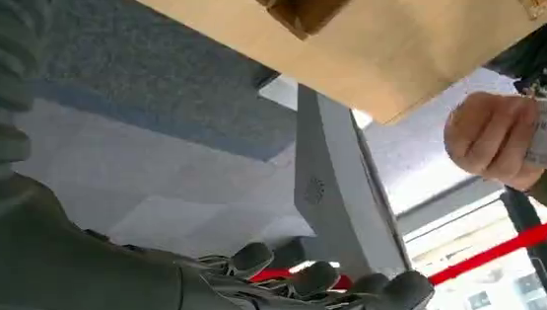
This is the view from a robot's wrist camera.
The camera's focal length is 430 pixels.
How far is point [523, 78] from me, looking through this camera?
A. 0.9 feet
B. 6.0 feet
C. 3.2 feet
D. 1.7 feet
C

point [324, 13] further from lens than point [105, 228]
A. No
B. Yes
A

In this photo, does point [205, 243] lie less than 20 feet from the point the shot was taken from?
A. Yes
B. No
A

